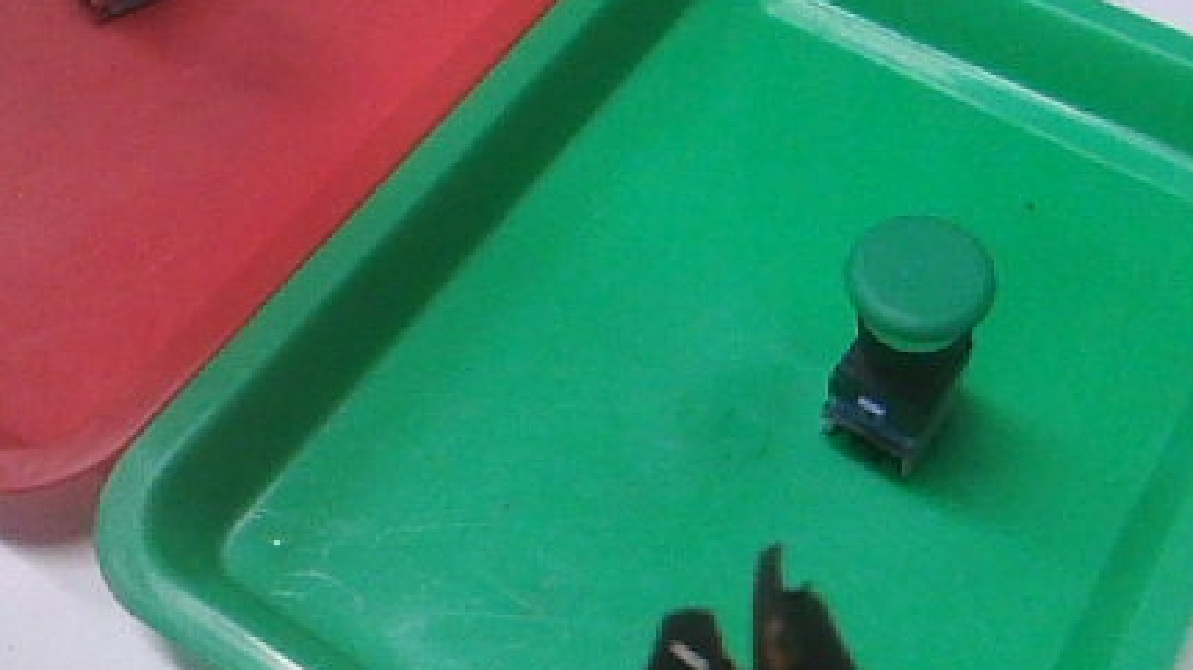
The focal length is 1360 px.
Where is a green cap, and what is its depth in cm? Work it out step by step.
Pixel: (917, 272)
Edges: (870, 232), (968, 330)
Size in the image = √((968 − 870)² + (330 − 232)²) = 139 px
True size ≈ 3.6 cm
Depth = focal length × true size / size in the image = 1360 × 3.6 / 139 = 35.2 cm
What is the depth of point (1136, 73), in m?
0.454
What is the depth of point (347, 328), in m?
0.398
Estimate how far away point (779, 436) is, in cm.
40.1
